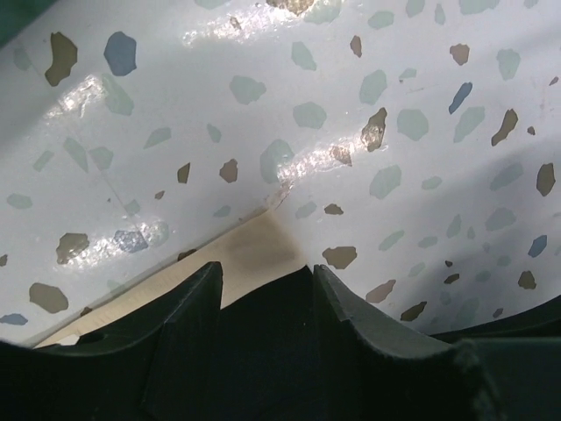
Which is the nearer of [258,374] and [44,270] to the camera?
[44,270]

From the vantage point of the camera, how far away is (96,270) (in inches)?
6.46

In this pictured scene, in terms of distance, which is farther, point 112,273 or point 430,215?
point 430,215

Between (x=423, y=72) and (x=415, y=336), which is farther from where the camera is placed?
(x=423, y=72)

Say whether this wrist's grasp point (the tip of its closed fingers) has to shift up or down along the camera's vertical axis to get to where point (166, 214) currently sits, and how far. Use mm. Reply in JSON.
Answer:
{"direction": "up", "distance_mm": 24}

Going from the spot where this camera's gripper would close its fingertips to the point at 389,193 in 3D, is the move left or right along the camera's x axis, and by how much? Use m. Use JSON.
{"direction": "right", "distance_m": 0.063}

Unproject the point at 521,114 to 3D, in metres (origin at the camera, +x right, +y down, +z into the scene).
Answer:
(0.123, -0.052, 0.177)

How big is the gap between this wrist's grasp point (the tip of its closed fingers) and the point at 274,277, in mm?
36

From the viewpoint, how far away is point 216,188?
0.526 ft

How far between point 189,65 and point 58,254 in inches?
4.16

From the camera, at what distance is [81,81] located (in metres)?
0.133

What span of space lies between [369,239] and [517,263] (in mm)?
109

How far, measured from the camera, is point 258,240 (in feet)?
0.572

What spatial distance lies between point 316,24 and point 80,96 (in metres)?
0.100

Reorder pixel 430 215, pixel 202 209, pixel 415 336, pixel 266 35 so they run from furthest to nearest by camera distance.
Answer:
pixel 430 215 > pixel 202 209 > pixel 266 35 > pixel 415 336

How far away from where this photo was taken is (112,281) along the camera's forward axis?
0.168 m

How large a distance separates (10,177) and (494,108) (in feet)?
0.745

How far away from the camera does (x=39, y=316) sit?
0.167 meters

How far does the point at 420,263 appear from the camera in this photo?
202 mm

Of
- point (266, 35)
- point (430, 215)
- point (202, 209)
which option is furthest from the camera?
point (430, 215)

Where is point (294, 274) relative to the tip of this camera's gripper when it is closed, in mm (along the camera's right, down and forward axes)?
(13, 8, 35)

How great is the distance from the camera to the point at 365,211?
0.181m

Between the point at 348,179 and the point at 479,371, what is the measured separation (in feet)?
0.474

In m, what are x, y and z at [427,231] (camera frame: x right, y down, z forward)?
(0.080, 0.011, 0.194)

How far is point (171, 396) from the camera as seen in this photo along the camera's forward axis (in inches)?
3.01

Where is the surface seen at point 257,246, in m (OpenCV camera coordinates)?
(-0.015, 0.017, 0.175)

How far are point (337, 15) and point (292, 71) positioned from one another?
0.096 ft
